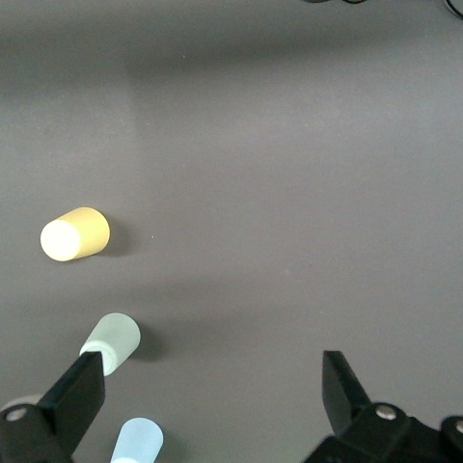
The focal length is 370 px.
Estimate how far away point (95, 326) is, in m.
0.616
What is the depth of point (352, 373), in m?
0.128
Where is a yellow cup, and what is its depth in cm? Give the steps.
Position in the image: (78, 233)
Edges: (42, 248), (107, 222)
Span in pixels = √((107 - 42)² + (248 - 222)²) = 70 px
True span ≈ 10.4 cm
Distance = focal length × true span / span in pixels = 370 × 10.4 / 70 = 55.0 cm
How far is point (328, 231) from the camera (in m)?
0.573
